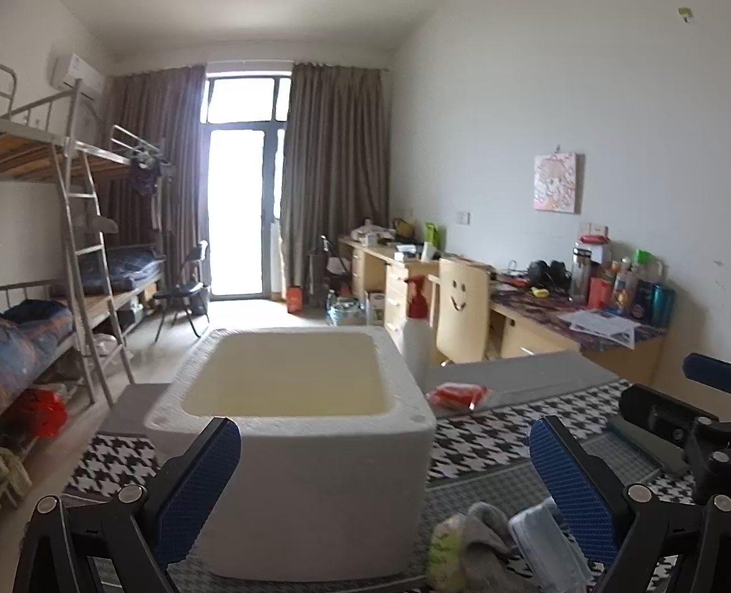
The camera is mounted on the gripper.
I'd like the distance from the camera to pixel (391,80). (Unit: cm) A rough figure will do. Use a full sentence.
Pixel (391,80) sits 361 centimetres from the camera.
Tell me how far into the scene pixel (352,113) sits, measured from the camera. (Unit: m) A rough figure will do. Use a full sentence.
The distance between the lens and pixel (352,113) is 3.60 metres.
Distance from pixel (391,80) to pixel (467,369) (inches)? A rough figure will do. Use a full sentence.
Pixel (391,80) lies at a distance from pixel (467,369) of about 159 inches.
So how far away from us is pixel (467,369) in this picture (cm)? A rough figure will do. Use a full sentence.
The distance from the camera to pixel (467,369) is 63 centimetres.
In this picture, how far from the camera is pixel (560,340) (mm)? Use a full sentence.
Along the camera's viewing axis, pixel (560,340) is 844 millimetres out.
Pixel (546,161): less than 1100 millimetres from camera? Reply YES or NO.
NO
